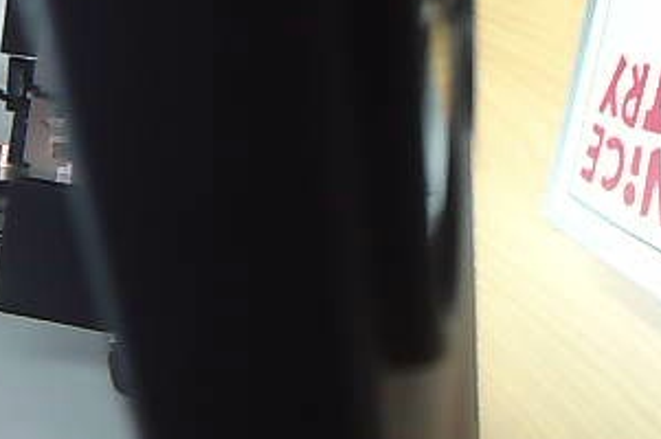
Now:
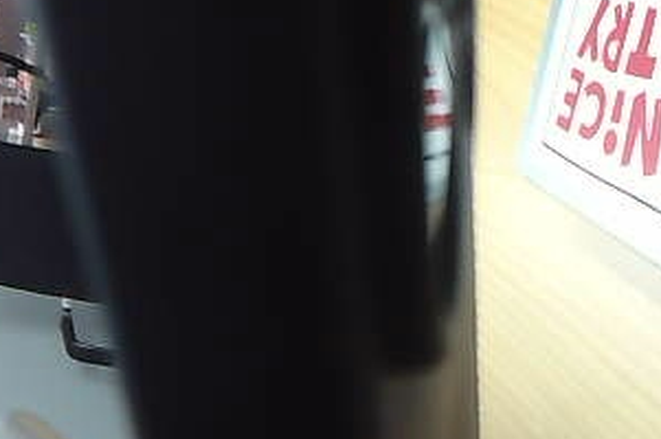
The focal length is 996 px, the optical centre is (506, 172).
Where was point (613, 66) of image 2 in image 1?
[631, 122]
